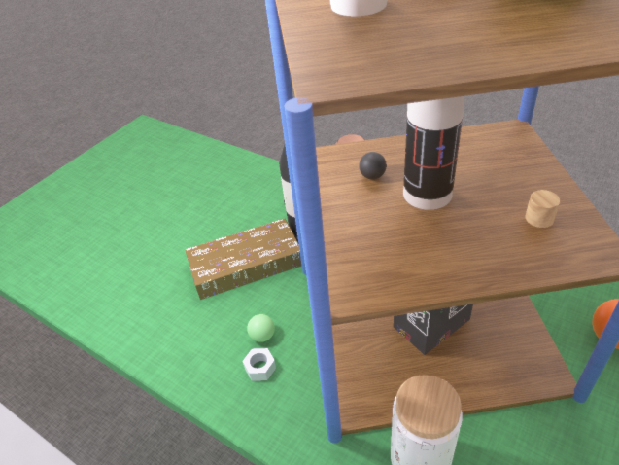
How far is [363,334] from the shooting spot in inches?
30.16

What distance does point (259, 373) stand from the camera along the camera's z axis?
2.374ft

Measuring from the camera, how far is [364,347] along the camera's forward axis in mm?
749

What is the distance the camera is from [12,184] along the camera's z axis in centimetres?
242.2

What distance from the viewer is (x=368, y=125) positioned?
2533 millimetres

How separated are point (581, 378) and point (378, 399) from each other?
25.2 centimetres

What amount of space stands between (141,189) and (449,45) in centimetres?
81.7

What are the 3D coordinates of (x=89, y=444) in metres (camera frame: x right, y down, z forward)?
(-0.611, 0.589, 1.492)

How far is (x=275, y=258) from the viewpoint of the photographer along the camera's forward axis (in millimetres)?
855

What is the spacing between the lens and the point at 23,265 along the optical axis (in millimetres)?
944

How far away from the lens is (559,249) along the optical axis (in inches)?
21.40

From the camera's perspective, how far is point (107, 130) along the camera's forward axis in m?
2.689

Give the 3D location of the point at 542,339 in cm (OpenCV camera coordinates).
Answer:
(32.4, 14.9, 73.3)

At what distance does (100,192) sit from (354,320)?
2.469 feet

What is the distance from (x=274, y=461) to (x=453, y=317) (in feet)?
0.981

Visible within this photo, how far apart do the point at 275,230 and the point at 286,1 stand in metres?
0.474

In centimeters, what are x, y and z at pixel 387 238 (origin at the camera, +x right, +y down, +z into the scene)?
(8.5, 0.7, 57.6)
